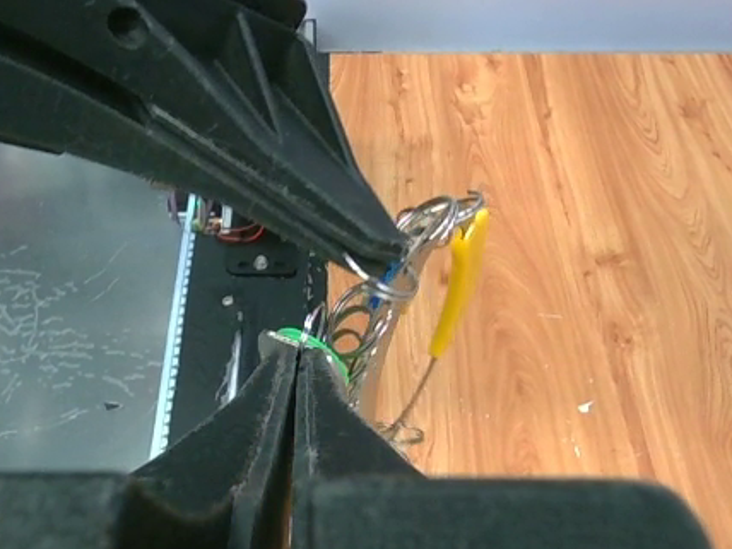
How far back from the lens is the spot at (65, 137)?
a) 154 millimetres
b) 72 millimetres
a
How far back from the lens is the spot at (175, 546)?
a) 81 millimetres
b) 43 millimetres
b
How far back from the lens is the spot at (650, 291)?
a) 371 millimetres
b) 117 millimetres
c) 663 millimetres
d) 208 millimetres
c
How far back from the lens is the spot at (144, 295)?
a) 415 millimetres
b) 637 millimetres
b
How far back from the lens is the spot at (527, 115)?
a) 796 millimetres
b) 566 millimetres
a
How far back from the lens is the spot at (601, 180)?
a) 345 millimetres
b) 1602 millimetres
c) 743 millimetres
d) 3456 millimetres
c
